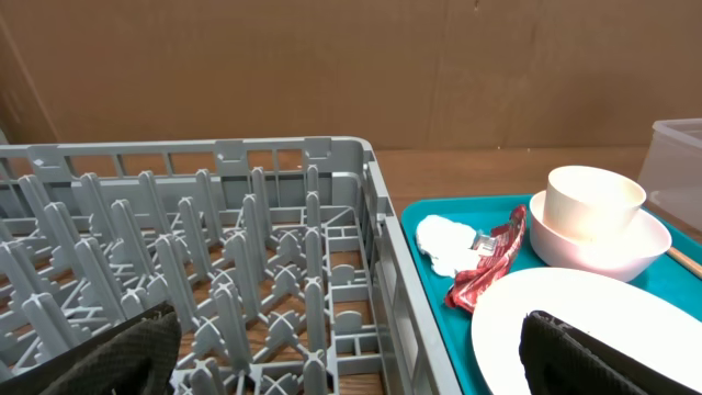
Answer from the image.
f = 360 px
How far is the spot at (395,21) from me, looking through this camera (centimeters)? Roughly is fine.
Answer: ~52 centimeters
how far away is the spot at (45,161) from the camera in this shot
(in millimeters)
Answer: ~371 millimeters
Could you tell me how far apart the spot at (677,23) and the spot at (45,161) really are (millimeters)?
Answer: ~874 millimeters
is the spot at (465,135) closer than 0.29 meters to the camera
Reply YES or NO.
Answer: NO
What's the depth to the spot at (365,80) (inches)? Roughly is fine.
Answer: ~22 inches
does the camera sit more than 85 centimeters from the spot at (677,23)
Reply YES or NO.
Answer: NO
